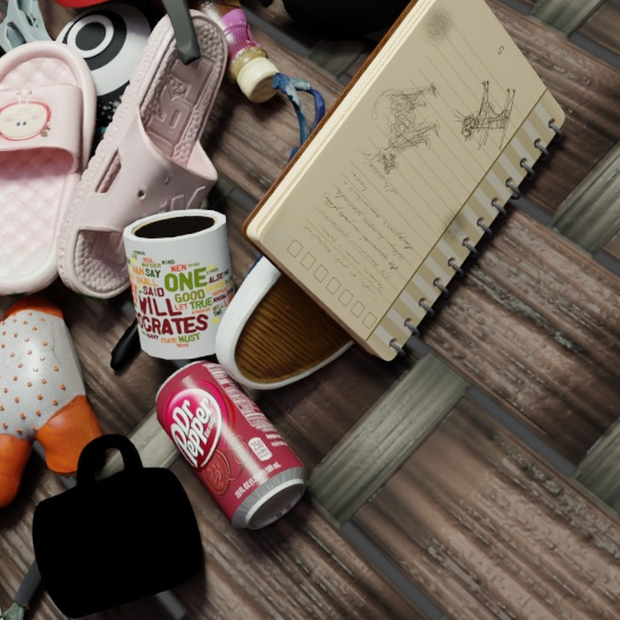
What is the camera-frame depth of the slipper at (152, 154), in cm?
80.3
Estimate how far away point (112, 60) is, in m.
0.869
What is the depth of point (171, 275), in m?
0.736
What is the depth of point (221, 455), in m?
0.699
